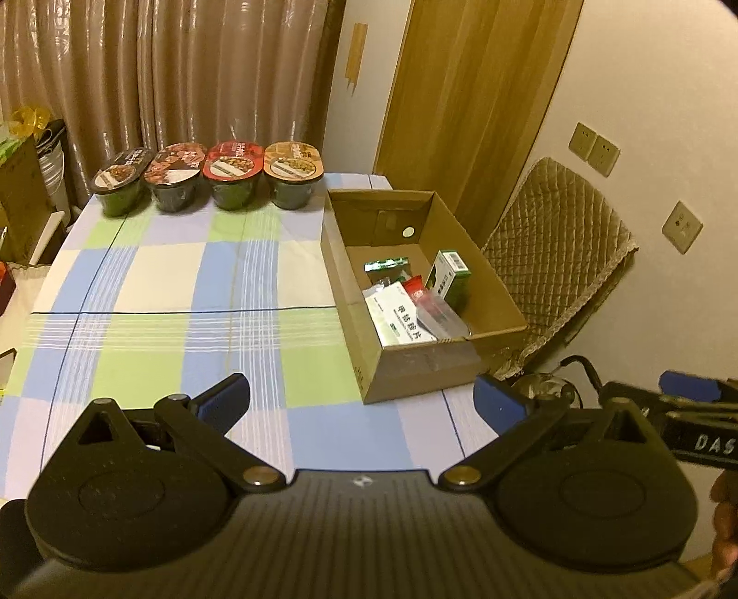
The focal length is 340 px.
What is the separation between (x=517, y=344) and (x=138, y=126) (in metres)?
1.69

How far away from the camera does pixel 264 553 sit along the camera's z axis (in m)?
0.04

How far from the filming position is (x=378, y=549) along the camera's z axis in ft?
0.14

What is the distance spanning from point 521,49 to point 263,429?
1040 millimetres

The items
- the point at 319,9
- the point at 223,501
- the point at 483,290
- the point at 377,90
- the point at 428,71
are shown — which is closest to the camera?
the point at 223,501

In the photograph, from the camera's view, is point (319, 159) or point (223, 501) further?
point (319, 159)

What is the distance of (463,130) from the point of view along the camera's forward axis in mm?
851

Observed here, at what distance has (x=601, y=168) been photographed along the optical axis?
701 millimetres

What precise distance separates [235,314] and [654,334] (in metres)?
0.89

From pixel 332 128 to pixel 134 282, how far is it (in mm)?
1120

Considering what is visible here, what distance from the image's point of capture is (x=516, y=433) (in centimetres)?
7.5

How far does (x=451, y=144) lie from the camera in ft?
2.89

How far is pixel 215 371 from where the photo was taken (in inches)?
17.30

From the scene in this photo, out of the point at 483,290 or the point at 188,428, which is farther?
the point at 483,290

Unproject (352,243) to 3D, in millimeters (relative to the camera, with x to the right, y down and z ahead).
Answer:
(-23, -102, 663)

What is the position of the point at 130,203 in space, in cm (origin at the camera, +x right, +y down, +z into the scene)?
(-51.1, -20.4, 61.2)

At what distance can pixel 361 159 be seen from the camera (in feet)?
3.26

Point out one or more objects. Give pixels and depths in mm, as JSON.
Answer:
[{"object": "checked tablecloth", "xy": [185, 286], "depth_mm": 529}, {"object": "green box", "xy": [448, 272], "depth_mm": 498}, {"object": "white packet", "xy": [399, 320], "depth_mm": 459}, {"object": "cardboard box", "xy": [425, 373], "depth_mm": 424}]
